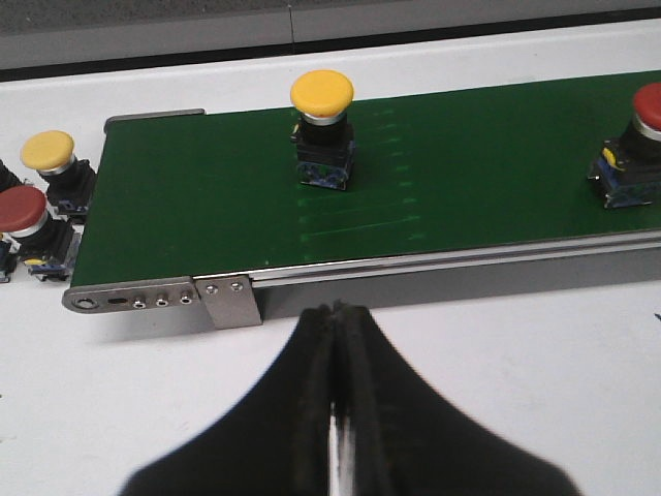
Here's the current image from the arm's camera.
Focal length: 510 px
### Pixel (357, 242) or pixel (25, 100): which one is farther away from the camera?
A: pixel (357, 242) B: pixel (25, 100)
B

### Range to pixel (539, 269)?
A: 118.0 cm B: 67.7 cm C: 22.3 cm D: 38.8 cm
D

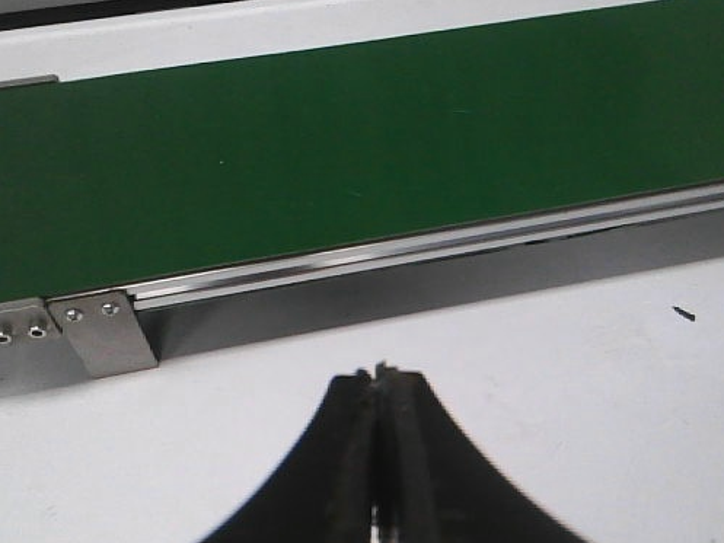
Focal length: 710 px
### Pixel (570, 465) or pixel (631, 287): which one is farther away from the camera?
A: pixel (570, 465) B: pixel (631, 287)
B

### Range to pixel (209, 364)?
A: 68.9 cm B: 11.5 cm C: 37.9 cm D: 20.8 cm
C

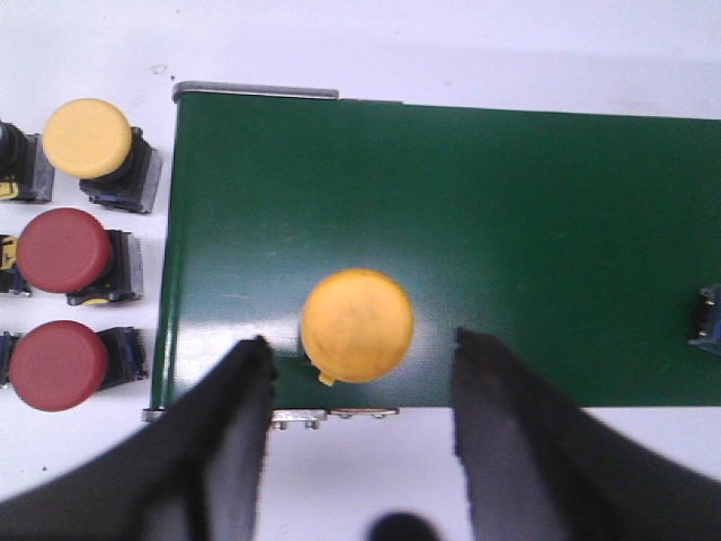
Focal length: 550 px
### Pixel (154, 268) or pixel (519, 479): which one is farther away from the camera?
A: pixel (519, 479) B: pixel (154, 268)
B

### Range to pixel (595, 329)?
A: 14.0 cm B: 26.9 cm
B

